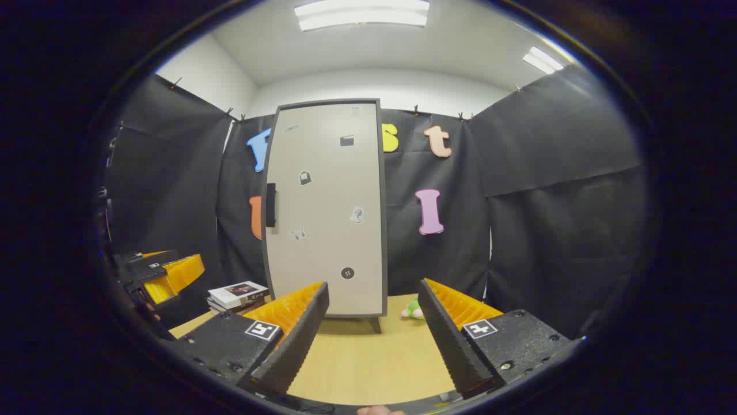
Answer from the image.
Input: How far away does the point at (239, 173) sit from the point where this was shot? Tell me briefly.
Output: Seen from the camera, the point at (239, 173) lies at a depth of 100.2cm.
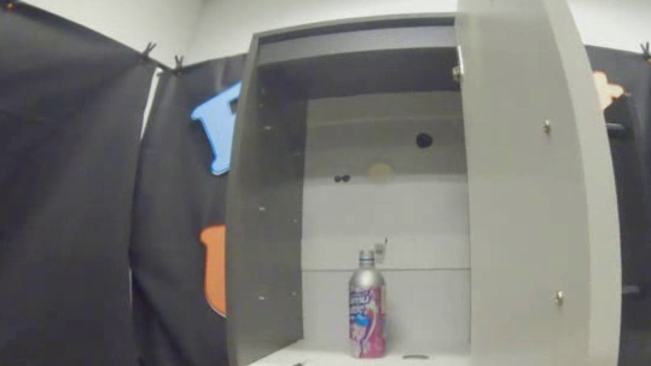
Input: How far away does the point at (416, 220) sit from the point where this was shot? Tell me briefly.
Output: Seen from the camera, the point at (416, 220) lies at a depth of 77.7cm.
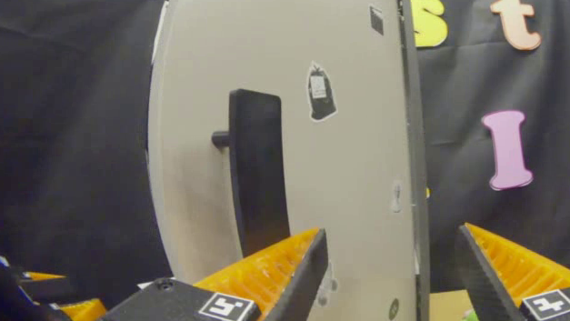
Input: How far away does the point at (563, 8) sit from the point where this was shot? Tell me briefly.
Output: Seen from the camera, the point at (563, 8) lies at a depth of 59.7cm.
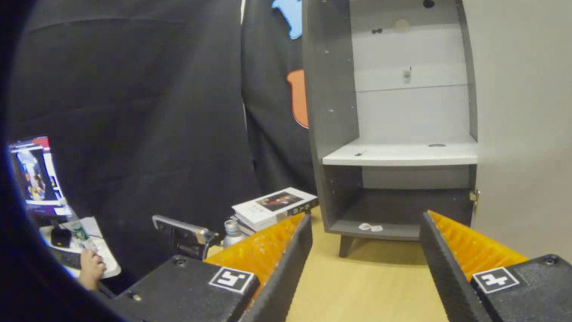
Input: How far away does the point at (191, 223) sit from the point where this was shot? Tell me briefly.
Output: Seen from the camera, the point at (191, 223) lies at a depth of 112.2cm.
